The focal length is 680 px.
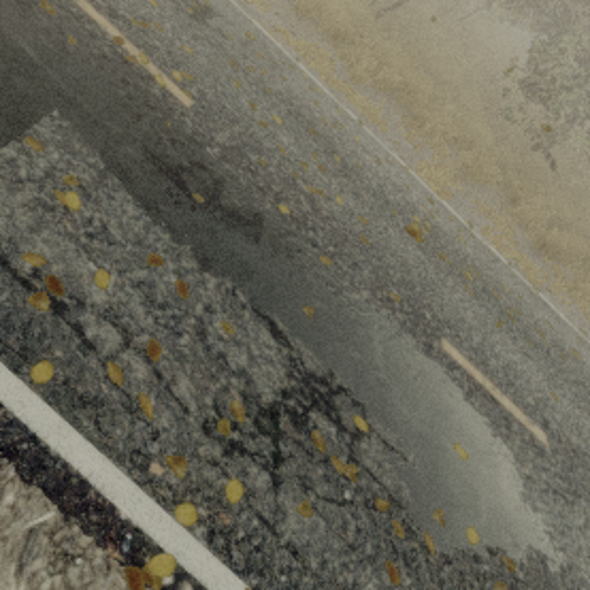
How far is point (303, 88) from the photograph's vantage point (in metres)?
9.03

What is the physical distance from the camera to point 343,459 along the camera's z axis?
537 centimetres

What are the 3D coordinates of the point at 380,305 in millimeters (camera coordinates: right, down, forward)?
(776, 31, 6943)

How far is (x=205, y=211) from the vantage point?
5656mm

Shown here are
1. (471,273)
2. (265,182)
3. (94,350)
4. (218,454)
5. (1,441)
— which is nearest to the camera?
(1,441)

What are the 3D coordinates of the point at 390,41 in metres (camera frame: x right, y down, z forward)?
(2.05, -5.44, 14.19)

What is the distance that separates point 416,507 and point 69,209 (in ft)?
11.0

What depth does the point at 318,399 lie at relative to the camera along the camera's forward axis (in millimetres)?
5496

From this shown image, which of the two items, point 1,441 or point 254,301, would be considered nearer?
point 1,441

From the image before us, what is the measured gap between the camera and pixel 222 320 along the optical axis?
5140 millimetres

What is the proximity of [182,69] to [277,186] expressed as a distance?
1581mm

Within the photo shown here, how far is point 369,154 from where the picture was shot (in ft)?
30.6

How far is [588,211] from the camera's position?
16996 millimetres

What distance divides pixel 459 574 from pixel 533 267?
716cm

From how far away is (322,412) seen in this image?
5.46 metres

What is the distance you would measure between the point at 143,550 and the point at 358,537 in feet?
5.56

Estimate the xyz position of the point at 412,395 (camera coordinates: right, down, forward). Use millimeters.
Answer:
(960, 779, 6474)

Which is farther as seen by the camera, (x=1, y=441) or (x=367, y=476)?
(x=367, y=476)

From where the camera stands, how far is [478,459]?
22.0 feet

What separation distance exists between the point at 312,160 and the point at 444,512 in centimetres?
371

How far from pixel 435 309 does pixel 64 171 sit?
4.51 meters

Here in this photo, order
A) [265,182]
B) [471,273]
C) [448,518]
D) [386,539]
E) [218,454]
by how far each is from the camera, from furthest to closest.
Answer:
1. [471,273]
2. [265,182]
3. [448,518]
4. [386,539]
5. [218,454]

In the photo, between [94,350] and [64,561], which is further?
[94,350]
